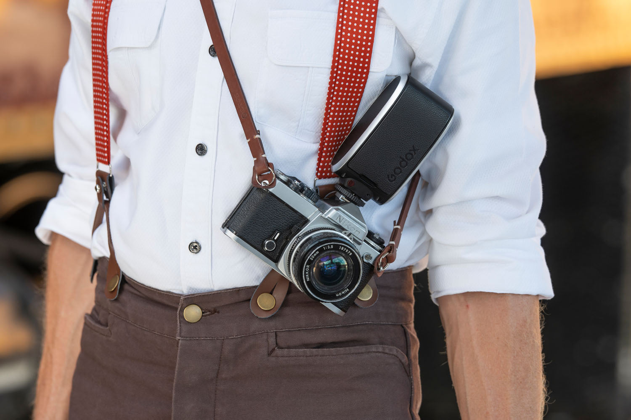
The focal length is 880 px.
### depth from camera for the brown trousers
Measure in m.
0.881m.

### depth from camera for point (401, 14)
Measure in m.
0.851m.

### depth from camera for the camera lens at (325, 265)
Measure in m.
0.834m.

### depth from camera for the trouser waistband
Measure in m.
0.884m.

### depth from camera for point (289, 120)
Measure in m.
0.883m.

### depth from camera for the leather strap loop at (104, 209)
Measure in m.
0.983m.

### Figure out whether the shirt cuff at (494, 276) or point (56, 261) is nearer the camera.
The shirt cuff at (494, 276).

